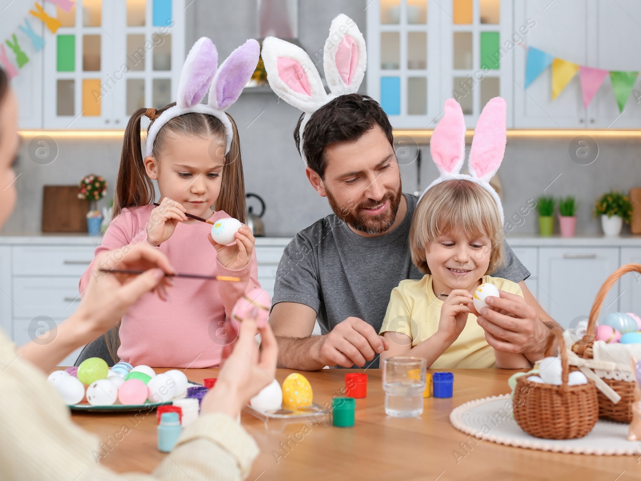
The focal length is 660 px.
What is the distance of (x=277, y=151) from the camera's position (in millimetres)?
4013

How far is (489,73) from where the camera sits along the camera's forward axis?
3.61 meters

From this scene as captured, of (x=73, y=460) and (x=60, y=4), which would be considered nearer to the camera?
(x=73, y=460)

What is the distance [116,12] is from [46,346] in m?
3.21

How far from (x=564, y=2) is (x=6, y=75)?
355 centimetres

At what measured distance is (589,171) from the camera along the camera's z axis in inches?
156

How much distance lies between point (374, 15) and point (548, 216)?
1.49 meters

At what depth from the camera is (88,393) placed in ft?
3.48

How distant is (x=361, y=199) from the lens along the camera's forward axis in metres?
1.80

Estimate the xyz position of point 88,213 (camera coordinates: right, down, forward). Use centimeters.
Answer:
(-138, -16, 390)

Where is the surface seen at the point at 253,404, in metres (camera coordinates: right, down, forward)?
(-0.11, 0.26, 1.05)

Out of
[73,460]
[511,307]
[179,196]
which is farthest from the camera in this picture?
[179,196]

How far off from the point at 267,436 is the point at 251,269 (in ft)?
2.56

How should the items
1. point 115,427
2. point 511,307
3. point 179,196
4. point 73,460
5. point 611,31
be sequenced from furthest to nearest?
1. point 611,31
2. point 179,196
3. point 511,307
4. point 115,427
5. point 73,460

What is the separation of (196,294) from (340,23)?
838mm

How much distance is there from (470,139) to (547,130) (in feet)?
1.42

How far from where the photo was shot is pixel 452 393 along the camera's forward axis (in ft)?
4.03

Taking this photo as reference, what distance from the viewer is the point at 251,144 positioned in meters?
4.00

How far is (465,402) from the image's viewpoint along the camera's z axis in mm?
1160

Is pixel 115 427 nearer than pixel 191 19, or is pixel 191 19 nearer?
pixel 115 427

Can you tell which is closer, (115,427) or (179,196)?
(115,427)

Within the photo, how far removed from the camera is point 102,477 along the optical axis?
584 mm

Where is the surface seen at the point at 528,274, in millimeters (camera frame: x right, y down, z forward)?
(596, 97, 1898)
